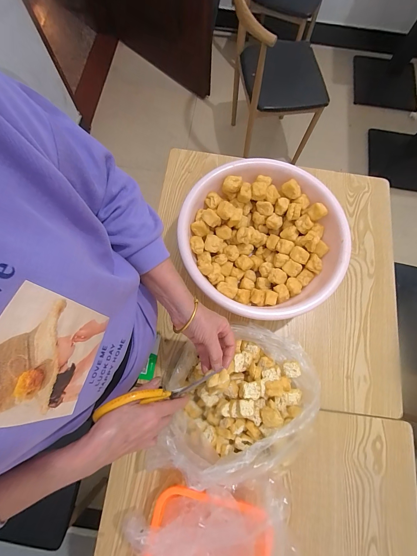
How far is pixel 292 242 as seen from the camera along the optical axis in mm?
583

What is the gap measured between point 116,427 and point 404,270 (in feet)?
3.750

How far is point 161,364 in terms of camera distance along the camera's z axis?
1.892 ft

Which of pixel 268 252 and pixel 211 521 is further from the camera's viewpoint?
pixel 268 252

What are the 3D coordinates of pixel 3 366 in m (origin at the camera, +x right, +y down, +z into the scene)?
(-0.155, 0.067, 0.204)

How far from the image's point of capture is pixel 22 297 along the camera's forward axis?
0.678 feet

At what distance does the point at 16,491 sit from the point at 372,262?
0.753m

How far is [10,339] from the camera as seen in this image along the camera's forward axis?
205mm

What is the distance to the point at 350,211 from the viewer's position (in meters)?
0.687

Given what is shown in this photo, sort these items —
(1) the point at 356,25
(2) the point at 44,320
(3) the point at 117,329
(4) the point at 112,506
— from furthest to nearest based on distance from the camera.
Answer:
1. (1) the point at 356,25
2. (4) the point at 112,506
3. (3) the point at 117,329
4. (2) the point at 44,320

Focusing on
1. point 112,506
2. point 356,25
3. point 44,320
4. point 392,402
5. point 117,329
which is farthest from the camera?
point 356,25

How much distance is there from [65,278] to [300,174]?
493 mm

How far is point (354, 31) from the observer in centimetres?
179.3

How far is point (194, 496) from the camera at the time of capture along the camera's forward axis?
1.474 feet

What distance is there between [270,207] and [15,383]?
0.524 meters

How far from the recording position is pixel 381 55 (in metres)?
1.803

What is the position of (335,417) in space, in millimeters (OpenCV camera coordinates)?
(265, 293, 562)

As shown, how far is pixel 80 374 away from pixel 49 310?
0.103 meters

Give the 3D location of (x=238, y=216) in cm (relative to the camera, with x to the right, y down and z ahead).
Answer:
(6.4, -13.3, 57.6)

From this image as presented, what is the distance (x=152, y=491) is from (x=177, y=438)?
12.7 centimetres

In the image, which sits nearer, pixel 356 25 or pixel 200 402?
pixel 200 402

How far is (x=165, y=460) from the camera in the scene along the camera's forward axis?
0.451 m

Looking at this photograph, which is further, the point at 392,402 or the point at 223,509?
the point at 392,402
